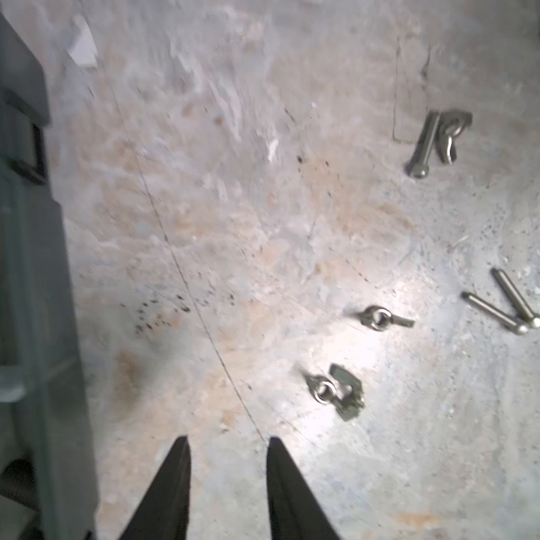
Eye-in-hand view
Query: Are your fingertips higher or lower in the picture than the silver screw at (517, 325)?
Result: Lower.
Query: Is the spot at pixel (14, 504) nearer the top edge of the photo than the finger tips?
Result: No.
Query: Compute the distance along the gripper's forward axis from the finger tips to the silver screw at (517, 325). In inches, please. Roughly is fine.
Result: 3 inches.
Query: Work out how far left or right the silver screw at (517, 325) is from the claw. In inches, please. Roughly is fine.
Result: Right: 7 inches.
